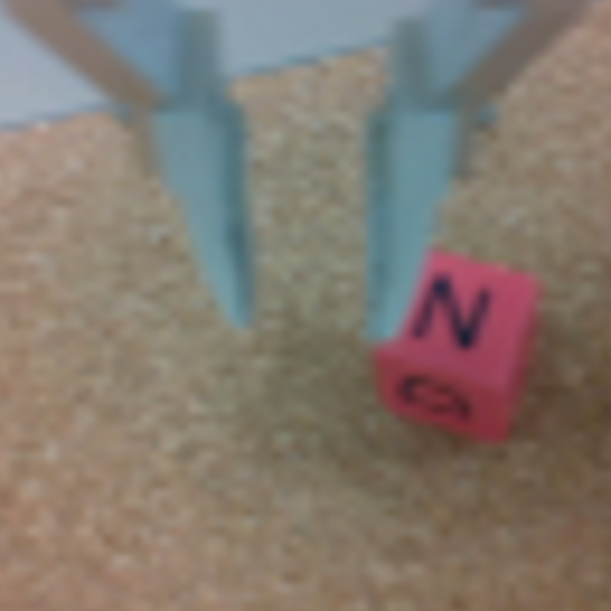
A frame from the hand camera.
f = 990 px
Query: Quick one: depth of the red cube at pixel (455, 343)?
Result: 9.9 in
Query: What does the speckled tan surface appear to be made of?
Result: It appears to be made of cork or a similar granular material.
Query: i need the depth for point (61, 352)
Result: 12.2 in
Query: depth from camera for point (512, 427)
Result: 10.7 in
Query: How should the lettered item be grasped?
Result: Gently, by two opposite sides.
Query: Could you estimate how far point (145, 352) is from the camera?
Result: 12.0 in
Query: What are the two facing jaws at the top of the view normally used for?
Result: They are normally used for gripping and picking up objects.
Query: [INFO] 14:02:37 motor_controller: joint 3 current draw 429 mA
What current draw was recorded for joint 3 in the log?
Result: 429 mA
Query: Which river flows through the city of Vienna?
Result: The Danube
